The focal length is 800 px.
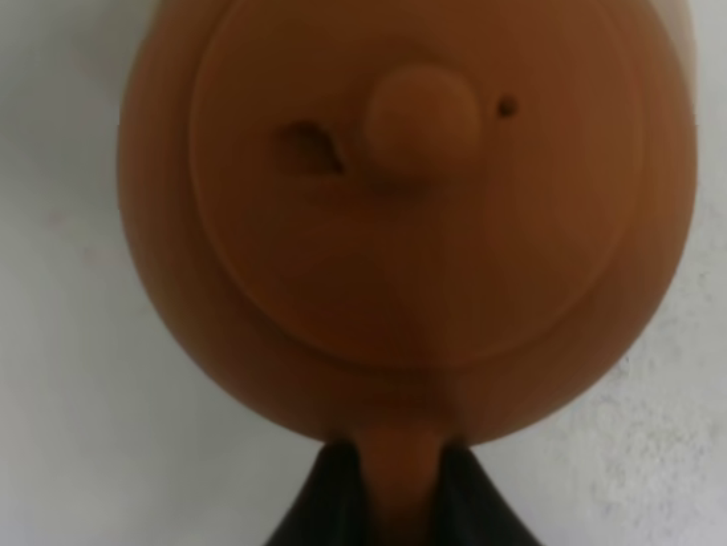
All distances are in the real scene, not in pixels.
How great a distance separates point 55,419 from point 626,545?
0.138m

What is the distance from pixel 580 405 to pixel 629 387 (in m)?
0.012

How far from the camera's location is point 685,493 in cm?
18.8

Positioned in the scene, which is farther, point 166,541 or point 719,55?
point 166,541

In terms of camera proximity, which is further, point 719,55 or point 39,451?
point 39,451

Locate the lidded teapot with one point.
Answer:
(406, 194)

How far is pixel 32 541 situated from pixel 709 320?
16.8 centimetres

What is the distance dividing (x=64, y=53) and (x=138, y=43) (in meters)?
0.016

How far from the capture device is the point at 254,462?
0.193 m

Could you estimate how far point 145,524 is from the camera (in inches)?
7.76

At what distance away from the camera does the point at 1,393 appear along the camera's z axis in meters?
0.192

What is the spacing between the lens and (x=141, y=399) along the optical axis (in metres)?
0.191

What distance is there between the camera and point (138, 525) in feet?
0.647

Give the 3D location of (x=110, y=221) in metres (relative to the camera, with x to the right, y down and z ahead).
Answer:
(-0.057, -0.012, 0.183)

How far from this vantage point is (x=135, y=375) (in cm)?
19.0

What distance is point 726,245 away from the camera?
0.178m

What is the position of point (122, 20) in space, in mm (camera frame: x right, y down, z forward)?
(-51, -54, 173)
